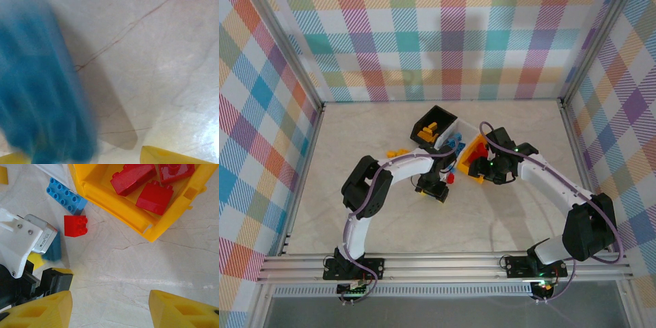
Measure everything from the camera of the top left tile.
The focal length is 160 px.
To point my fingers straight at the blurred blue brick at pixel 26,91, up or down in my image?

Up.

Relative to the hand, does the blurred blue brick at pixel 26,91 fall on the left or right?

Left.

